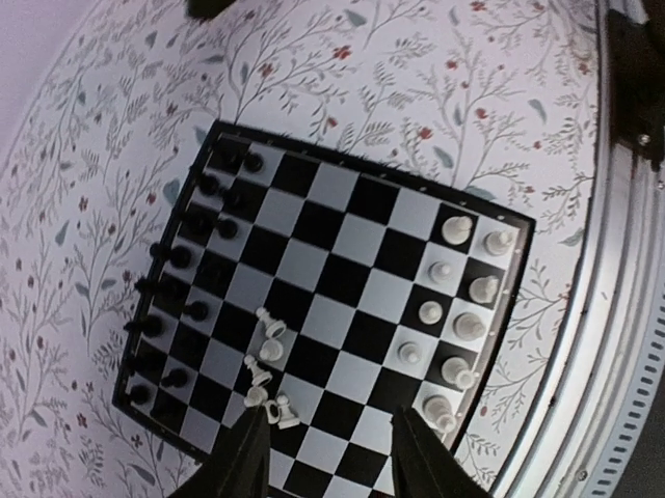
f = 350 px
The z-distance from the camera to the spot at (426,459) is 6 cm.
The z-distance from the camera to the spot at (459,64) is 29 cm.
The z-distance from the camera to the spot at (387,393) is 23 cm.
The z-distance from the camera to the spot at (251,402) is 24 cm.
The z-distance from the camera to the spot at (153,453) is 27 cm.
